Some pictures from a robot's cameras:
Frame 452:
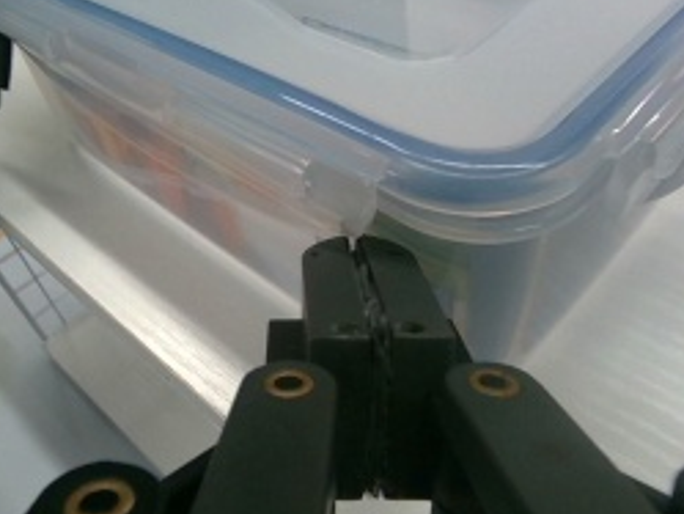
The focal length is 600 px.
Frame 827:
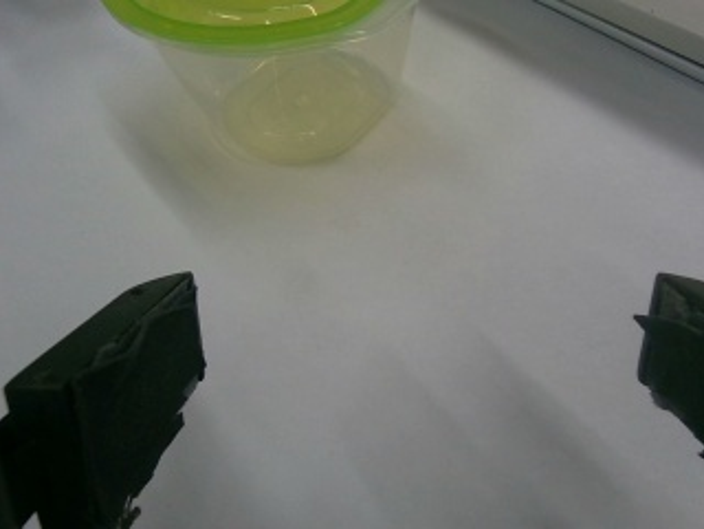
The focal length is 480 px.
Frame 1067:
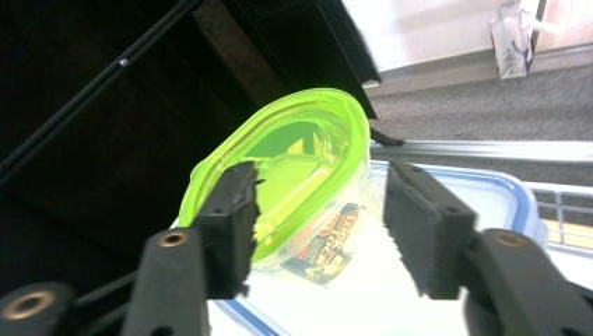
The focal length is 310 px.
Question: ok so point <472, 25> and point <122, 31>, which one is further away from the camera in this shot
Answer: point <472, 25>

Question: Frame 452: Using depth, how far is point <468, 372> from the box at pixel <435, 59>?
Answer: approx. 6.0 cm

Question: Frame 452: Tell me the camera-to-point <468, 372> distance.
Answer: approx. 7.2 cm

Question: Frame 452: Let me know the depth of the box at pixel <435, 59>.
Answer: approx. 10.7 cm

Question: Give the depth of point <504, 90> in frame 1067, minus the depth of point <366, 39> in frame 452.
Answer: 126.1 cm

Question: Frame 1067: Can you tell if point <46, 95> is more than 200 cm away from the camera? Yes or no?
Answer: no

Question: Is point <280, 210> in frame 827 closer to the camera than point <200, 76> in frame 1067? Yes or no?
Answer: yes

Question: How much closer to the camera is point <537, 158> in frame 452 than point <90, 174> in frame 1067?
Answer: 95.5 cm

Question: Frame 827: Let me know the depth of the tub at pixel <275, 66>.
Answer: approx. 21.7 cm

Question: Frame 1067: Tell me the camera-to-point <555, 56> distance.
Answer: approx. 132.3 cm

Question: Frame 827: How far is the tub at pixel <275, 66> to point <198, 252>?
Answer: approx. 10.1 cm

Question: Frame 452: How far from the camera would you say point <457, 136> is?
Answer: approx. 9.3 cm

